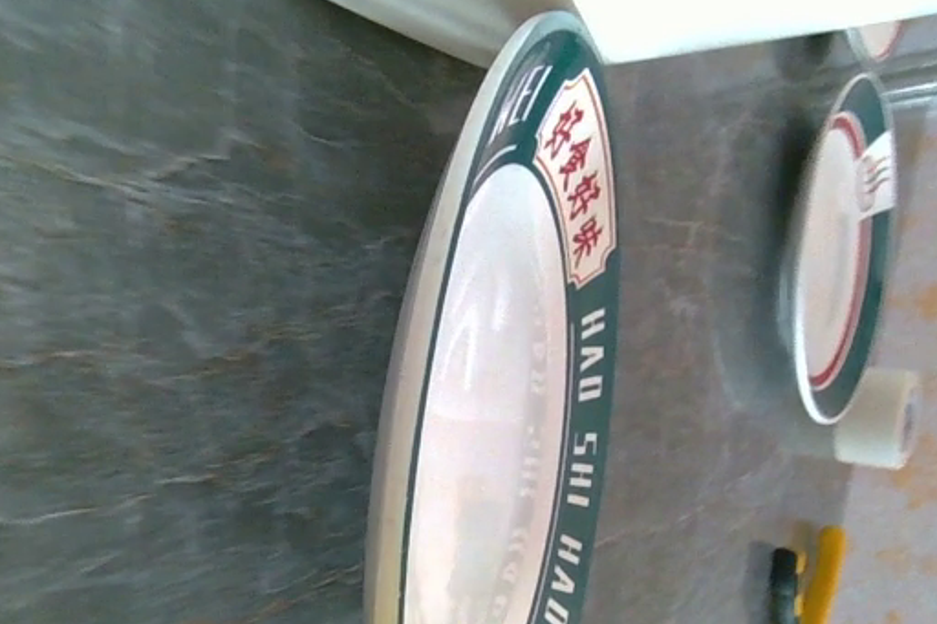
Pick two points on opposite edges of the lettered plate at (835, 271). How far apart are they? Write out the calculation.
True size: about 17.6 cm
Edges: (809, 413), (872, 77)
Size in pixels = sqrt((872 - 809)^2 + (413 - 77)^2) = 342 px
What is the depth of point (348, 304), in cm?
16.0
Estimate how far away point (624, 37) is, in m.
0.146
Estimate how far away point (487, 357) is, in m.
0.176
